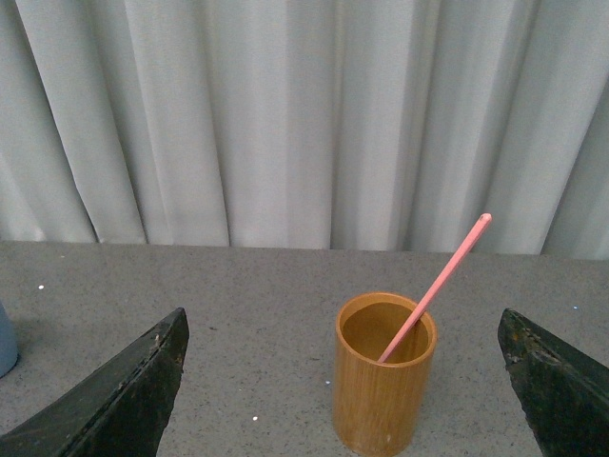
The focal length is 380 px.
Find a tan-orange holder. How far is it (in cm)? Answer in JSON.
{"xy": [384, 372], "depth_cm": 28.2}
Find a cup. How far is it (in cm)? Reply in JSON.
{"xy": [6, 341], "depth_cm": 41.6}
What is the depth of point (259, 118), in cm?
53.6
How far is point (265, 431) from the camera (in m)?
0.365
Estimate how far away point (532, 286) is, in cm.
55.5
